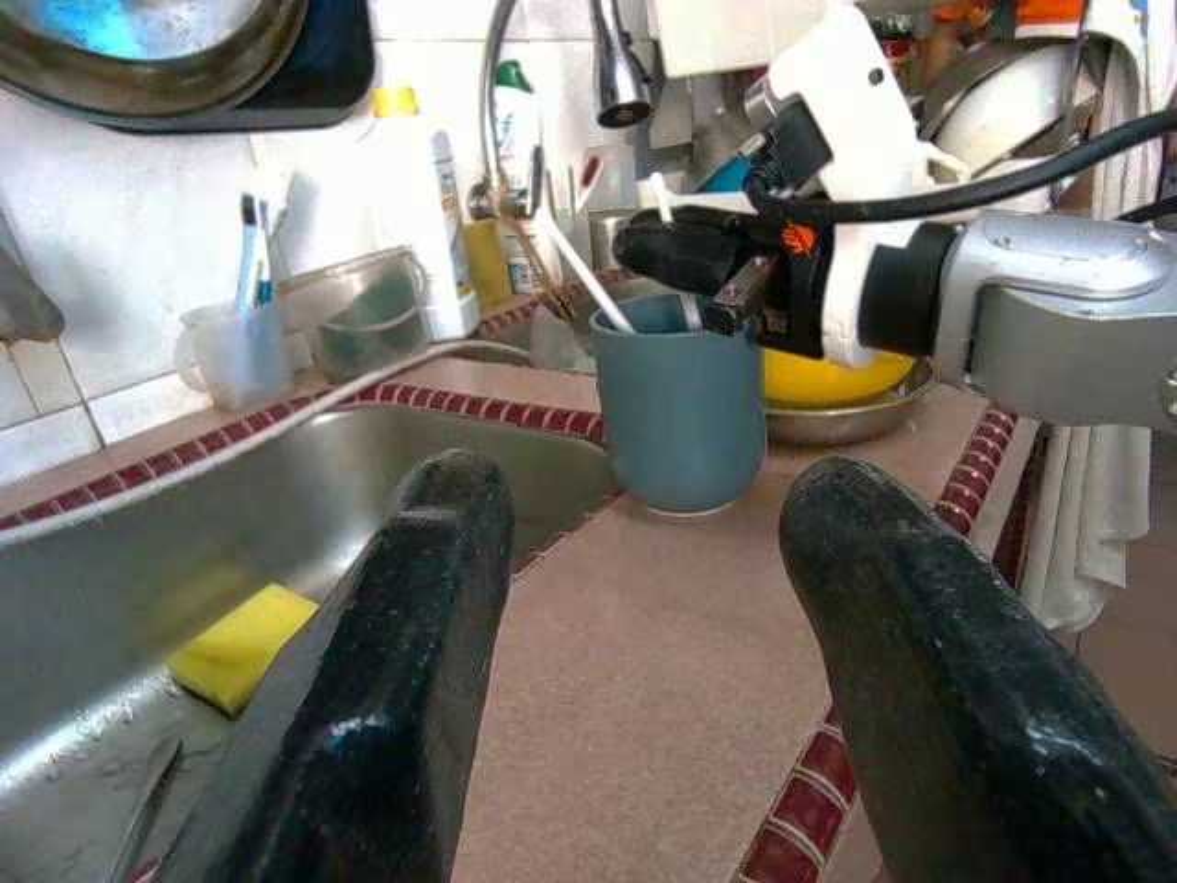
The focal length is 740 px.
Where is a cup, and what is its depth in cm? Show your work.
Pixel: (681, 390)
Opposite edges: (604, 412), (761, 395)
Span in pixels = sqrt((761 - 604)^2 + (412 - 395)^2) = 158 px
Real span ≈ 7.6 cm
Distance from the camera = focal length * real span / span in pixels = 740 * 7.6 / 158 = 35.6 cm
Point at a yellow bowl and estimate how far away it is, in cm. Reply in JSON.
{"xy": [799, 381], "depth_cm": 41.3}
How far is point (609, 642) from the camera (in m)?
0.285
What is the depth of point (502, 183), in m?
0.817
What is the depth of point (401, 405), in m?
0.596
